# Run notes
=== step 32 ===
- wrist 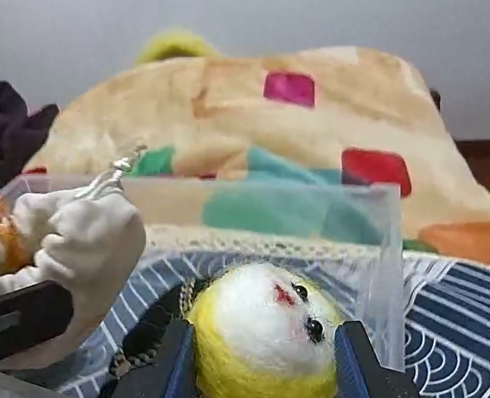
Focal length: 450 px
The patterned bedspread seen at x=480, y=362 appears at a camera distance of 0.20 m.
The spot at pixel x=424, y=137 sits 0.64 m from the camera.
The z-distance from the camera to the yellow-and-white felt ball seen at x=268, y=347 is 0.10 m.
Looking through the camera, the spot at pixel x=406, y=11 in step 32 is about 1.40 m away.
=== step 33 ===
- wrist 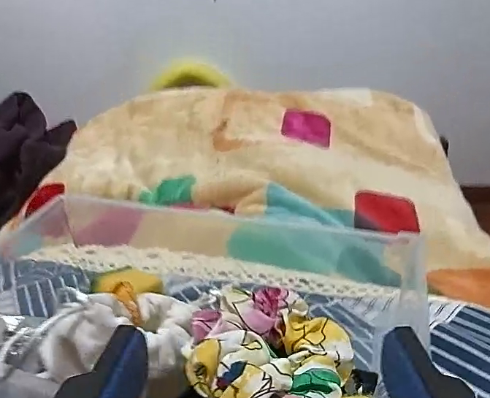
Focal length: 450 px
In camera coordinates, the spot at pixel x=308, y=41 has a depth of 1.48 m.
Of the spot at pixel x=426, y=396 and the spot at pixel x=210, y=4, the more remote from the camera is the spot at pixel x=210, y=4.
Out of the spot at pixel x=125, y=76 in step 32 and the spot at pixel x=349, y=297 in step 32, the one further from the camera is the spot at pixel x=125, y=76 in step 32.
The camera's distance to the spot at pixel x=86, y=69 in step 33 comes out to 1.56 m.
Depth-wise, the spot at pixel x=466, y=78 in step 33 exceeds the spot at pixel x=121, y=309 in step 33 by 1.30 m.
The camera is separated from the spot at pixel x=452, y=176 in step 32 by 0.52 m.
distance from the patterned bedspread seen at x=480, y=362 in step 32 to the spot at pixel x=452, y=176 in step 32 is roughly 0.36 m
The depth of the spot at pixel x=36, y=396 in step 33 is 0.16 m.
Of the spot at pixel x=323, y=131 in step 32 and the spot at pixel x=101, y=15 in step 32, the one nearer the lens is the spot at pixel x=323, y=131 in step 32.
